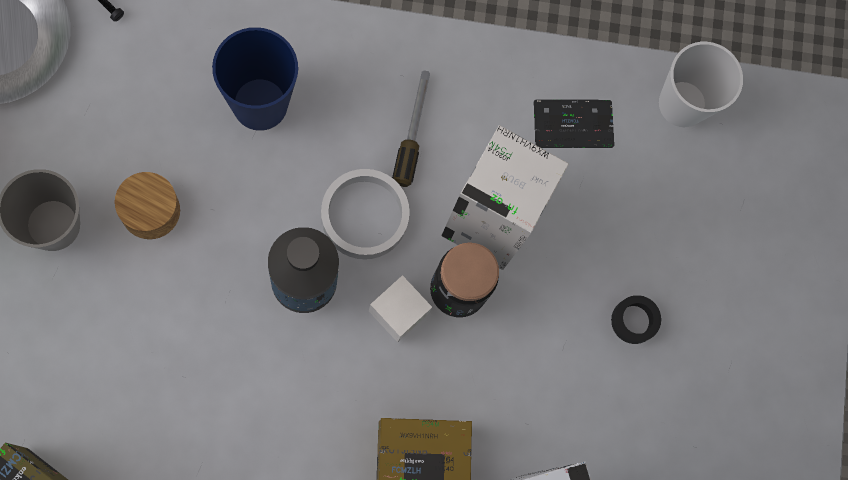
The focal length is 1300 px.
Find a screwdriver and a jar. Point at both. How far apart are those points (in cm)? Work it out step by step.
Screwdriver: pixel (410, 143), depth ≈ 136.3 cm
Jar: pixel (464, 279), depth ≈ 124.7 cm
Difference in the image plane ≈ 14.9 cm
Depth difference = 136.3 - 124.7 = 11.6 cm
Total distance = √(difference in the image plane² + depth difference²) = √(14.9² + 11.6²) = 18.9 cm
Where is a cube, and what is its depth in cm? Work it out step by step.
Location: (399, 308)
Edges: (382, 324), (417, 292)
Apparent size = √((417 - 382)² + (324 - 292)²) = 47 px
Physical size ≈ 4.8 cm
Distance = focal length · physical size / apparent size = 1300 · 4.8 / 47 = 132.8 cm
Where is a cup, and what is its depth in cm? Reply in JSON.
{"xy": [40, 210], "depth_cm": 133.3}
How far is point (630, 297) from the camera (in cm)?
134.9
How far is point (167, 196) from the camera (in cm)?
130.9
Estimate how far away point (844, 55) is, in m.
2.204
